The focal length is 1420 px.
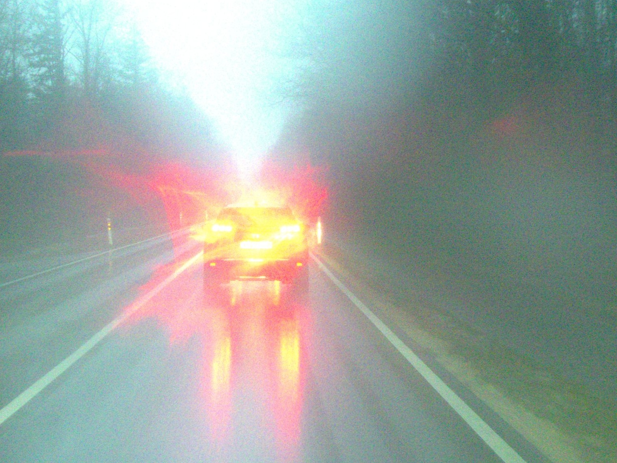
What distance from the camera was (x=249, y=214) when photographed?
22300 millimetres

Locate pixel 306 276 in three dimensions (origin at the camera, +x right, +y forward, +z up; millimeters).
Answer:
(-38, 22478, -695)

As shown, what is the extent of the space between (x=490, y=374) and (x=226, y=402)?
996 centimetres

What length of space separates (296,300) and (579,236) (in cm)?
1737

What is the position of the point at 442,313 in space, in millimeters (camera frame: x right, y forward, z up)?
(1920, 20495, -1168)

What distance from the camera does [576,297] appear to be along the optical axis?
2519 cm

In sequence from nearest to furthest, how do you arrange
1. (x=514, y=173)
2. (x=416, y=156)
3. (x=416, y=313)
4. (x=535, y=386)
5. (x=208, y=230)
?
(x=535, y=386)
(x=416, y=313)
(x=208, y=230)
(x=514, y=173)
(x=416, y=156)

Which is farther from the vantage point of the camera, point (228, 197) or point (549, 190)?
point (549, 190)

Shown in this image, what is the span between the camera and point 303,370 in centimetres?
2243

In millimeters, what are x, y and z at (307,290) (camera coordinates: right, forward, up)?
(-22, 22389, -918)

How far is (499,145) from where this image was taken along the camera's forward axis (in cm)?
5010

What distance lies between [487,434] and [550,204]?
3125cm

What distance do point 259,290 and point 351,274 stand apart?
1.49 metres

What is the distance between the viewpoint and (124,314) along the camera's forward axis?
1801cm

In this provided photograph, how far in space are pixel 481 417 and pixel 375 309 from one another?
1012 cm

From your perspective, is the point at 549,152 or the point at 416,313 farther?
the point at 549,152

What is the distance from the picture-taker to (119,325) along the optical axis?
57.9ft

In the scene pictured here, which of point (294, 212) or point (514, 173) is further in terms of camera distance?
point (514, 173)

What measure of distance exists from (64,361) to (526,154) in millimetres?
38497

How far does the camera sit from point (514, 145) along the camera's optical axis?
4984 cm

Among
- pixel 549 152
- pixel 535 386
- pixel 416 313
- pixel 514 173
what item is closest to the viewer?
pixel 535 386

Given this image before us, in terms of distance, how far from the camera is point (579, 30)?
124 feet

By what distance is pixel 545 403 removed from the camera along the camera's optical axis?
11006 mm
